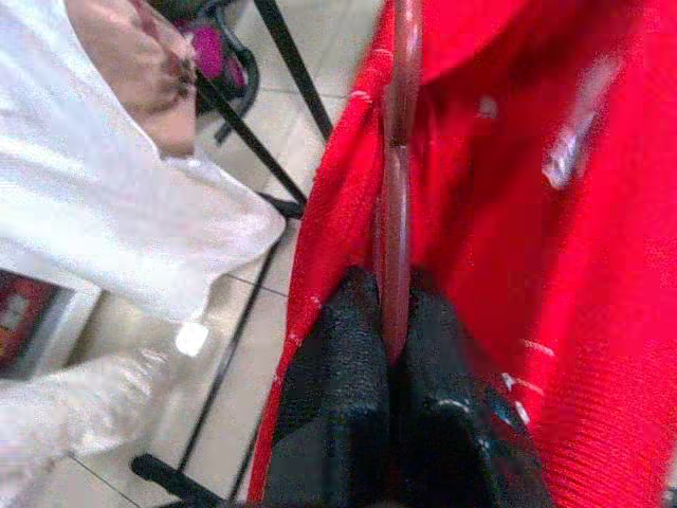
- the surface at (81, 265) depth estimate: 56.9 cm
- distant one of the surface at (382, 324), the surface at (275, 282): The surface at (275, 282)
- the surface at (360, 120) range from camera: 9.5 cm
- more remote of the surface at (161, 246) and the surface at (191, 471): The surface at (191, 471)
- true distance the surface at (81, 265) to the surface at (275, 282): 43.5 cm
